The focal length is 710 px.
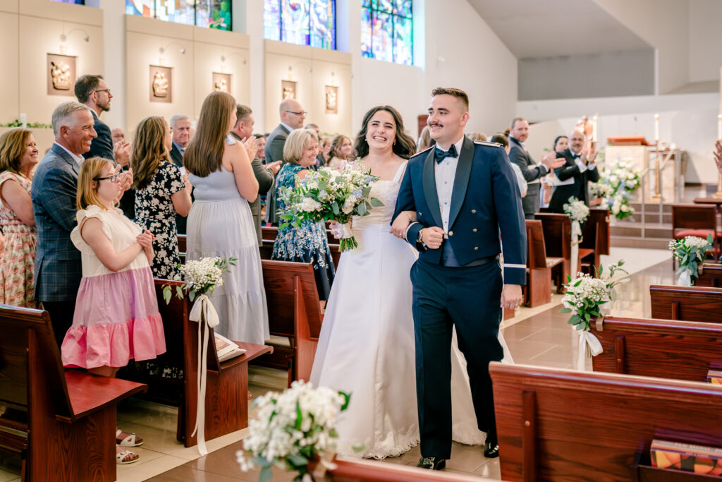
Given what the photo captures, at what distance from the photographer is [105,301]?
3682 millimetres

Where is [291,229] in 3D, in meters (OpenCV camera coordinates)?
(-0.50, -0.09, 5.12)

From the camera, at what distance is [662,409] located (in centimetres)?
199

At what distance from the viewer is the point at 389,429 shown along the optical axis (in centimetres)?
371

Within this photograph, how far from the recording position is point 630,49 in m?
22.3

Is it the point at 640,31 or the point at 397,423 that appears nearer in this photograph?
the point at 397,423

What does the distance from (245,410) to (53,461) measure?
4.07 ft

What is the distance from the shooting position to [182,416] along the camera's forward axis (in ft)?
13.0

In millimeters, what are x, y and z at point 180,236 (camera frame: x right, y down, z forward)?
(-1572, -37, 6195)

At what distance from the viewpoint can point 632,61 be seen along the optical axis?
2233cm

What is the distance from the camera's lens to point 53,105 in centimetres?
1118

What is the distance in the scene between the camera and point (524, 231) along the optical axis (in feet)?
11.1

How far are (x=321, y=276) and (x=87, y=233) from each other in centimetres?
191

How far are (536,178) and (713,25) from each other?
17669 mm

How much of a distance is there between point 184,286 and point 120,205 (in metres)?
1.62

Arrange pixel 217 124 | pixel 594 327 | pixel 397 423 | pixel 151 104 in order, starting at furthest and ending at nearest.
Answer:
pixel 151 104 > pixel 217 124 > pixel 397 423 > pixel 594 327

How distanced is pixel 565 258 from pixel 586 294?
19.7 ft

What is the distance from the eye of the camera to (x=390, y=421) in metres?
3.74

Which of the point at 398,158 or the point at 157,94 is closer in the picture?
the point at 398,158

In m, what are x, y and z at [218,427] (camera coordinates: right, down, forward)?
(-0.81, 1.06, 4.05)

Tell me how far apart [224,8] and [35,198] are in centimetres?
1162

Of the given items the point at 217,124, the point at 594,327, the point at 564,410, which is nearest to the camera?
the point at 564,410

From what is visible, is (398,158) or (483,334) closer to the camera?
(483,334)
